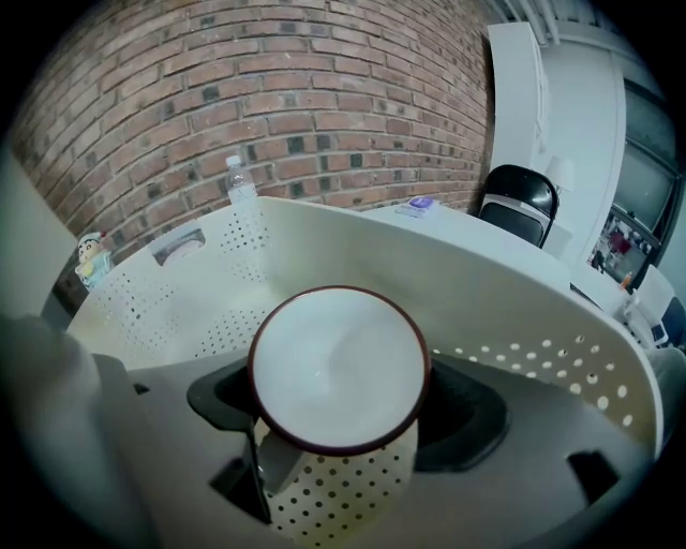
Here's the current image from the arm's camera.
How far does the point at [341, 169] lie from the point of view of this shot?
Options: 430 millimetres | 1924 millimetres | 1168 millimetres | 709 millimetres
430 millimetres

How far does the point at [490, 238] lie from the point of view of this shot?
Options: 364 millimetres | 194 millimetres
364 millimetres

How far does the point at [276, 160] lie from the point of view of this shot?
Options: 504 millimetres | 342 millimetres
342 millimetres

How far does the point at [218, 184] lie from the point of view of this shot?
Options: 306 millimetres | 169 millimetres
306 millimetres

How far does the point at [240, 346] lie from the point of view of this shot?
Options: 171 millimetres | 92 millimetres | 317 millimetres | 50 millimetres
171 millimetres

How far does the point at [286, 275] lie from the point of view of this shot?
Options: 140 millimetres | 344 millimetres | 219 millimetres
219 millimetres

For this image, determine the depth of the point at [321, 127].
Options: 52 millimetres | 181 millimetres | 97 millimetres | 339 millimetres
339 millimetres

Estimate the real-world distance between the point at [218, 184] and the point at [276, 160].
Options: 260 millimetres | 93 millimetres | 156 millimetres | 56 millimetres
156 millimetres

